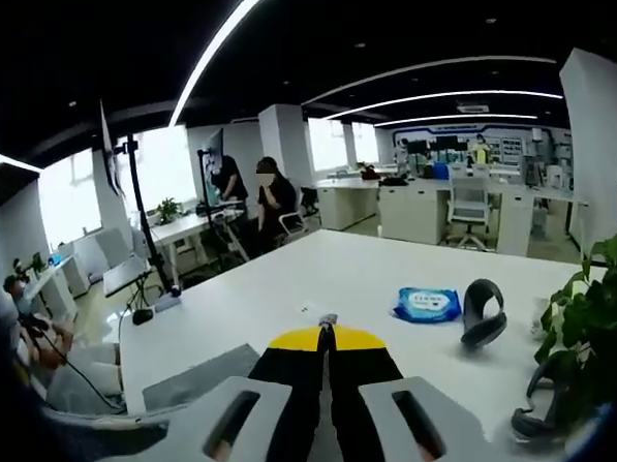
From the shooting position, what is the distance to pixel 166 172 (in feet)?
12.403

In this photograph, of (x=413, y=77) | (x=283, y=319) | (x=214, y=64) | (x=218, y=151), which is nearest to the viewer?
(x=283, y=319)

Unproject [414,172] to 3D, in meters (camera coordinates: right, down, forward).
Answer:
(1.870, -1.044, 3.447)

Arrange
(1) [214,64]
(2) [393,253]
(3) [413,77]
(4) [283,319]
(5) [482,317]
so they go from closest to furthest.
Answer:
(5) [482,317], (4) [283,319], (2) [393,253], (1) [214,64], (3) [413,77]

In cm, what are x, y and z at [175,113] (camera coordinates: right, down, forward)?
(-242.6, -208.4, 296.9)

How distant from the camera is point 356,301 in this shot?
605 mm

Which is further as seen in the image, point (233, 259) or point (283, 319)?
point (233, 259)

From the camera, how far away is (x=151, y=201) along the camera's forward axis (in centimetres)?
359.6

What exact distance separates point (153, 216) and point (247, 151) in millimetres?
2801

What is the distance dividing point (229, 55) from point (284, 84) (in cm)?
146.9

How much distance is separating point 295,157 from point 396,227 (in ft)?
9.291

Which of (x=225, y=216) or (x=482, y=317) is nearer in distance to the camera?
(x=482, y=317)

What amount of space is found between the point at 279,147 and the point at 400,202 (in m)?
2.895

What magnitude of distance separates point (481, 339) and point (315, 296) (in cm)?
49.1

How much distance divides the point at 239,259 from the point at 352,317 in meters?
2.268

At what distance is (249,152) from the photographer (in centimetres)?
487.4

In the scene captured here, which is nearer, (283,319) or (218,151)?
(283,319)

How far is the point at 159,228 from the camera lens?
8.180ft

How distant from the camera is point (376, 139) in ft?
19.722

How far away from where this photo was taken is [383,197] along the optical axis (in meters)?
2.727

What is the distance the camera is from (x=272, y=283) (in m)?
0.788

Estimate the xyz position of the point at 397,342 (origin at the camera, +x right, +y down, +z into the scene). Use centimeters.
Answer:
(19.8, 25.5, 42.1)

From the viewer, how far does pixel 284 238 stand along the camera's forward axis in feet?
7.760
